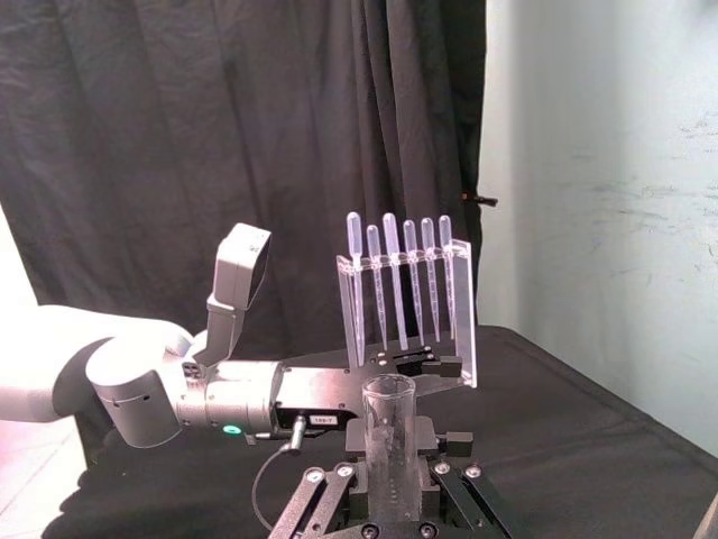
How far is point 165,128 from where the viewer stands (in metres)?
1.129

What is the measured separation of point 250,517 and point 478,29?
41.69 inches

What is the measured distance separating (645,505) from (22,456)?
2326mm

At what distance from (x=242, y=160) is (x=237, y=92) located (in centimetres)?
16.4

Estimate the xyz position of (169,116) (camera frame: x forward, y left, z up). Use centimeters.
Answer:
(112.0, 48.9, 40.2)

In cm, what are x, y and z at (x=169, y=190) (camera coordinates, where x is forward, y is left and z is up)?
(117.1, 51.0, 22.2)

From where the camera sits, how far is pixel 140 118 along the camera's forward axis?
3.694 ft

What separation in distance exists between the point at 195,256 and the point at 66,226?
371 millimetres

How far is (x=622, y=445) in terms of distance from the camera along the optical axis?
43.6cm

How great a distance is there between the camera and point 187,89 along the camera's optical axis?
43.33 inches

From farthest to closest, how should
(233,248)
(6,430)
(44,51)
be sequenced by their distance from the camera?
(6,430)
(44,51)
(233,248)

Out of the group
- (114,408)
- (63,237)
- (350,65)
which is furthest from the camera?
(63,237)

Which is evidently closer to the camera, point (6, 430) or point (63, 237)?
point (63, 237)

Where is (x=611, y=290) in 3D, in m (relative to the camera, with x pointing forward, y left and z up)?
(0.891, -0.510, -0.034)

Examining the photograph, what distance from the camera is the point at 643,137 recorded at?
752 millimetres

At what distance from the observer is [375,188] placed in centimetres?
98.0

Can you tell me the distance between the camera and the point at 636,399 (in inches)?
34.49

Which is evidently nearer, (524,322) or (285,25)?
(285,25)

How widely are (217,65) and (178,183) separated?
31.4cm

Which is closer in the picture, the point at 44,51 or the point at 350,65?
the point at 350,65

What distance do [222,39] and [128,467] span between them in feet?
3.217

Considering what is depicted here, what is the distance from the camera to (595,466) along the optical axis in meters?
0.412

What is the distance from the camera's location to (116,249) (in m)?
1.224
